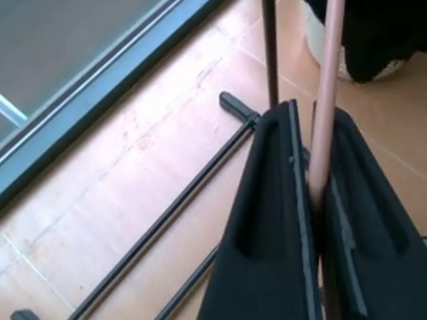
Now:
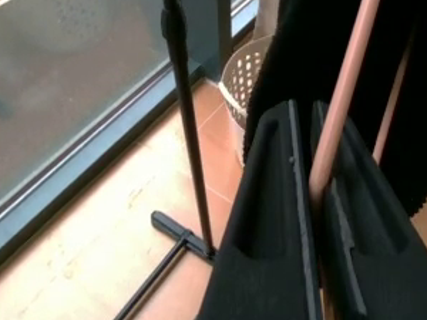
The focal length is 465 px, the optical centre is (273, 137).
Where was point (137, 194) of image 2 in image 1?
[206, 74]
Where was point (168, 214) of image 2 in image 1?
[236, 95]
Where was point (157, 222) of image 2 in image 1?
[225, 103]
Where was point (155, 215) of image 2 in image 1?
[223, 96]
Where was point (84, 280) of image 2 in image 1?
[157, 153]
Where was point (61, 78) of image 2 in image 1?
out of view
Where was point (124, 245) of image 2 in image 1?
[193, 123]
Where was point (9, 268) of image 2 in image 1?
[89, 137]
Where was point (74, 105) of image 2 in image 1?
out of view
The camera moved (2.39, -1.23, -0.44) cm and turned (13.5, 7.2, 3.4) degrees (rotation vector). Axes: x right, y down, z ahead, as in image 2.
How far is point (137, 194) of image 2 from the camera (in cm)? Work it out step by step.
Same point in image 1: (206, 74)
Lens distortion: small
With the camera's turn undone = (206, 74) rotated by (-13.5, -7.2, -3.4) degrees = (145, 190)
Parallax in x = 145 - 137 = 8 px, too small to triangulate
Depth ≈ 134.1 cm
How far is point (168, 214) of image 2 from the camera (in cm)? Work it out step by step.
Same point in image 1: (236, 95)
Lens distortion: small
With the camera's turn undone = (236, 95) rotated by (-13.5, -7.2, -3.4) degrees = (176, 210)
Parallax in x = 176 - 168 = 8 px, too small to triangulate
Depth ≈ 130.7 cm
